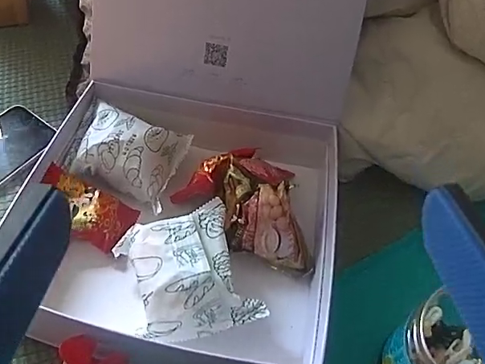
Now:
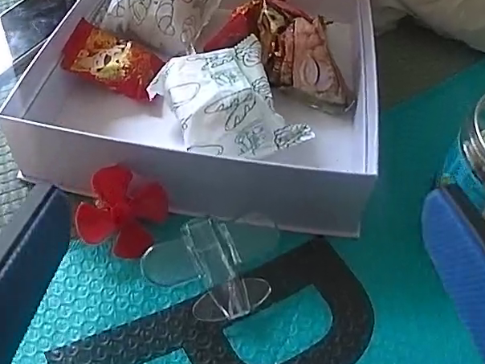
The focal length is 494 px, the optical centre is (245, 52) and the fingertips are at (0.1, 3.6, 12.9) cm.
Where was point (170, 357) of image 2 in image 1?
out of view
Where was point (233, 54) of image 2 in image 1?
[196, 222]
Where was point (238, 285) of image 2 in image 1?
out of view
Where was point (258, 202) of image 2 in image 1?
out of view
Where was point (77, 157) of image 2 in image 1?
[46, 323]
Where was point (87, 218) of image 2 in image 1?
out of view
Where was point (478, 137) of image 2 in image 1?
[420, 339]
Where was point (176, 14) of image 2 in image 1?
[144, 166]
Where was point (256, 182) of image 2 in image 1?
out of view
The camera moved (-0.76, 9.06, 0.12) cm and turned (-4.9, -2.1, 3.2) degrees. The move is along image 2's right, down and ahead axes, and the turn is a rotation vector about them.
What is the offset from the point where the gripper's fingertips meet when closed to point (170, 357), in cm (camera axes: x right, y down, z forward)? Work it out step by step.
Match in image 1: out of view, so can't triangulate
Estimated depth ≈ 21.7 cm
Right of the camera ≈ -3.8 cm
Down from the camera ≈ 15.6 cm
Offset = (right, down, depth) - fingertips = (-3.8, 15.6, 21.7) - (0.1, 3.6, 12.9) = (-3.9, 12.0, 8.8) cm
Between the fingers? no
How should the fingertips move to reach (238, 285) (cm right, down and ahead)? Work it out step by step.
Match in image 1: out of view, so can't triangulate
Estimated depth ≈ 24.2 cm
Right of the camera ≈ -0.4 cm
Down from the camera ≈ 12.3 cm
Offset = (right, down, depth) - fingertips = (-0.4, 12.3, 24.2) - (0.1, 3.6, 12.9) = (-0.5, 8.7, 11.3) cm
Between the fingers? no
